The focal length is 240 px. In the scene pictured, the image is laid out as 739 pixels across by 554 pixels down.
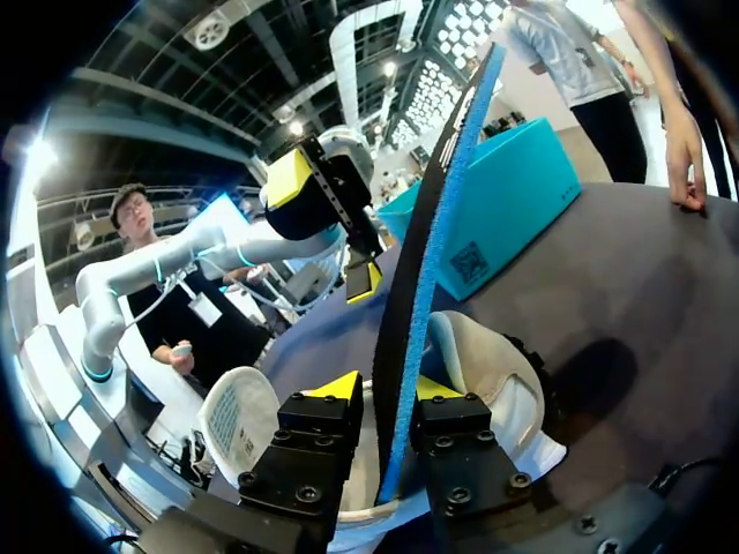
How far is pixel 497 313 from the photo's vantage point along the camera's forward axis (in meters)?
0.254

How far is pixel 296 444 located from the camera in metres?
0.064

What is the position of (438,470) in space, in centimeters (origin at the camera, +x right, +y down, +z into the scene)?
(1.5, 5.4, 5.4)

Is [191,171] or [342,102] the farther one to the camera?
[342,102]

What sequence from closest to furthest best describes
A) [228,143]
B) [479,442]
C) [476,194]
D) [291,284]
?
[479,442]
[476,194]
[291,284]
[228,143]

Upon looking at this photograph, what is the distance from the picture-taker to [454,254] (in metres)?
0.293

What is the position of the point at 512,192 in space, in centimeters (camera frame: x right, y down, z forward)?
(16.9, -12.3, 27.9)

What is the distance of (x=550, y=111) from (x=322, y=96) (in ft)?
18.588

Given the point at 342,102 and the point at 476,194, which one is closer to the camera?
the point at 476,194

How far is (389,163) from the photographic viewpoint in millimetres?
6879

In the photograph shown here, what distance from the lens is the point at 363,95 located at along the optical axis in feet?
18.959

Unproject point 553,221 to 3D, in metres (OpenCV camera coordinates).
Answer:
(0.258, -0.096, 0.300)

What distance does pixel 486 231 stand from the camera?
29.0 centimetres

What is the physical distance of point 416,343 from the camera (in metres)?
0.070

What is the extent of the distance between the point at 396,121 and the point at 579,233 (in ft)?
27.736

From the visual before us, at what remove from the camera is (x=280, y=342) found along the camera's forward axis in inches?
34.69

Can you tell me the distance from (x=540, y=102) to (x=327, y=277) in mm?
5660

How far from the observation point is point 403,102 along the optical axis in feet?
21.507

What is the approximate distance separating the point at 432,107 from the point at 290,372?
27.029ft

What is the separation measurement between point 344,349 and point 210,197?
23.843 ft

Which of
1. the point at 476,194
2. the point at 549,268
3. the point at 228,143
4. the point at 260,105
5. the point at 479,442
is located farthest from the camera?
the point at 228,143

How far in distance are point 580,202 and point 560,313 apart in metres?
0.232

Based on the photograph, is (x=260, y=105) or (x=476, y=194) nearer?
(x=476, y=194)
